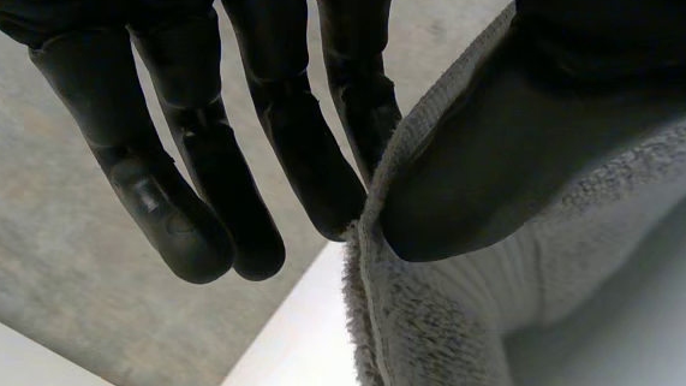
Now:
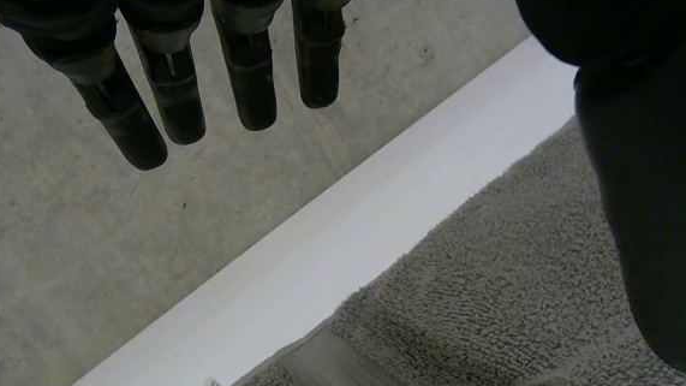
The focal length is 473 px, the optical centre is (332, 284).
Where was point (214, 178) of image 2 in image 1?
[288, 191]
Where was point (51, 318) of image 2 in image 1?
[195, 335]
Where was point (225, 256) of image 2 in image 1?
[312, 252]
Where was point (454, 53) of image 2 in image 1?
[461, 20]
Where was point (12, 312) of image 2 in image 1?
[167, 337]
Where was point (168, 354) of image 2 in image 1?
[300, 340]
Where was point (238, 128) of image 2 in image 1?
hidden
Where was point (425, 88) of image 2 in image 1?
[443, 60]
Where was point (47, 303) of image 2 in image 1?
[189, 324]
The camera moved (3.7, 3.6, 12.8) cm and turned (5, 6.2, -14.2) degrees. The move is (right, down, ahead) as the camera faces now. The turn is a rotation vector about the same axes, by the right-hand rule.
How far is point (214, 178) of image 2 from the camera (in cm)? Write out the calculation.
Same point in image 1: (288, 191)
Lens distortion: small
Without the rotation = (288, 191) rotated by (-5, -6.2, 14.2) degrees = (256, 218)
Shift in x = 256 − 214 = 42 px
Pixels from centre = 256 − 332 = -76 px
Depth = (focal length × move right − pixels from centre × move ahead) / shift = (473 × 3.7 − (-76) × 12.8) / 42 = (1750.1 − (-972.8)) / 42 = 2722.9 / 42 = 64.8 cm
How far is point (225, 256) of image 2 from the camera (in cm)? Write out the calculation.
Same point in image 1: (312, 252)
Lens distortion: small
Without the rotation = (312, 252) rotated by (-5, -6.2, 14.2) degrees = (264, 283)
Shift in x = 264 − 225 = 39 px
Pixels from centre = 264 − 332 = -68 px
Depth = (focal length × move right − pixels from centre × move ahead) / shift = (473 × 3.7 − (-68) × 12.8) / 39 = (1750.1 − (-870.4)) / 39 = 2620.5 / 39 = 67.2 cm
